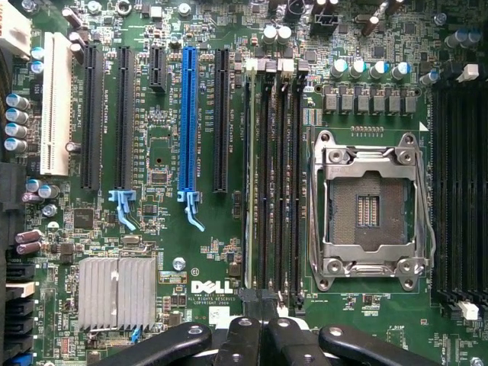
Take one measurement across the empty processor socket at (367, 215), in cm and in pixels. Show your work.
Physical span ≈ 8.5 cm
Edge pixels: (367, 146), (367, 277)
Span in pixels = 277 - 146 = 131 px
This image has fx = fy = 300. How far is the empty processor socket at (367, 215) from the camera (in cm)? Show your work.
Distance = focal length × physical span / span in pixels = 300 × 8.5 / 131 = 19.5 cm
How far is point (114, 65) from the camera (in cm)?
19.6
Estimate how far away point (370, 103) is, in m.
0.20
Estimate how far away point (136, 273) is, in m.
0.18
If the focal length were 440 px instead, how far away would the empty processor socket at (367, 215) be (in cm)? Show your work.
Distance = focal length × physical span / span in pixels = 440 × 8.5 / 131 = 28.5 cm
